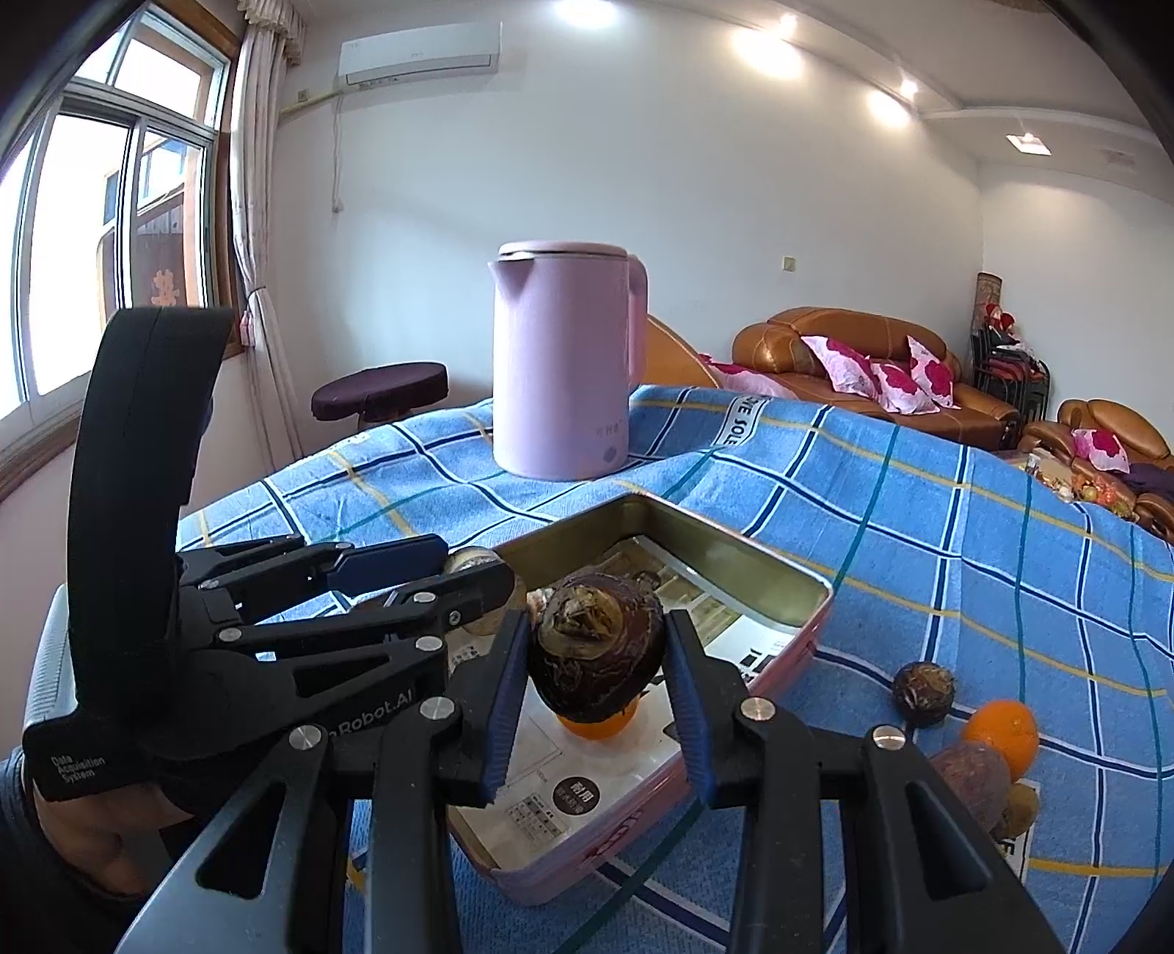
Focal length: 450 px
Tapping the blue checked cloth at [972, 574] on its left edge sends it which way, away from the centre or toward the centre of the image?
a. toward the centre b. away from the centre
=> b. away from the centre
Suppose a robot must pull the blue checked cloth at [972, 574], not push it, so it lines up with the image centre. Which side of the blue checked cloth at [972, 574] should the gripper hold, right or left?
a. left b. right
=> a. left
